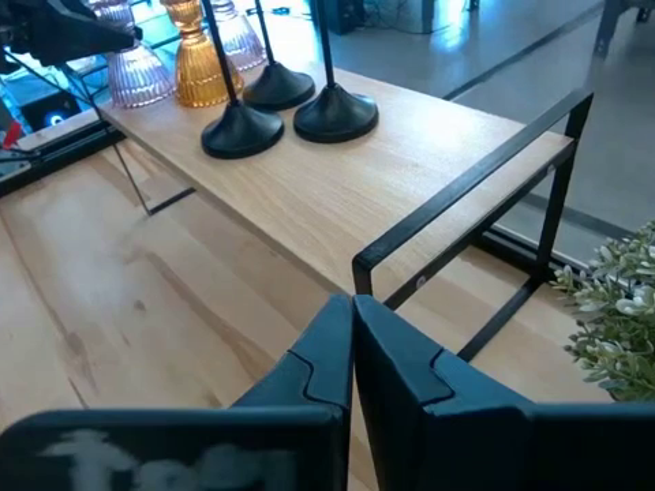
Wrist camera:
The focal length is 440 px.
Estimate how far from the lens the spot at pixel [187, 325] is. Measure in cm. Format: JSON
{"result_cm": 41}

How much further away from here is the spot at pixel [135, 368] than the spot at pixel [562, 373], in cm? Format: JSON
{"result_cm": 5}

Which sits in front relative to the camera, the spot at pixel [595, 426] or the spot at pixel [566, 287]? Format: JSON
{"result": "spot at pixel [595, 426]"}

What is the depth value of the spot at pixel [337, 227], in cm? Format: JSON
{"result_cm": 26}

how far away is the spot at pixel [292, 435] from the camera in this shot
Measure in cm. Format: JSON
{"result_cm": 3}

